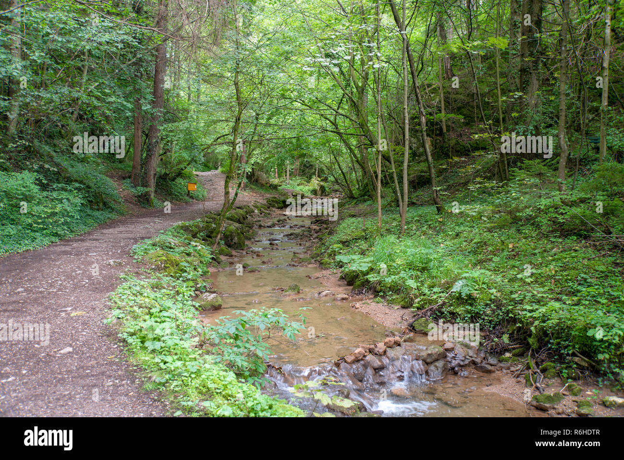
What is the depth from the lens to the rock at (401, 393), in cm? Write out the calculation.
Opposite edges: (390, 391), (409, 393)
Actual size across the view ≈ 24.5 cm
Size in the image = √((409 - 390)² + (393 - 391)²) = 19 px
Focal length ≈ 340 px
Depth = focal length × actual size / size in the image = 340 × 24.5 / 19 = 438.4 cm
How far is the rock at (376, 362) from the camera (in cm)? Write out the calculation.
Opposite edges: (370, 354), (381, 369)
Actual size across the view ≈ 25.9 cm
Size in the image = √((381 - 370)² + (369 - 354)²) = 19 px
Depth = focal length × actual size / size in the image = 340 × 25.9 / 19 = 463.5 cm
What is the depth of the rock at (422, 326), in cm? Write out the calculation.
Opposite edges: (413, 322), (431, 322)
Actual size across the view ≈ 30.2 cm
Size in the image = 431 - 413 = 18 px
Depth = focal length × actual size / size in the image = 340 × 30.2 / 18 = 570.4 cm
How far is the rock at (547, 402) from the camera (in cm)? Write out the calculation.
Opposite edges: (530, 401), (563, 398)
Actual size across the view ≈ 37.3 cm
Size in the image = √((563 - 530)² + (401 - 398)²) = 33 px
Depth = focal length × actual size / size in the image = 340 × 37.3 / 33 = 384.3 cm
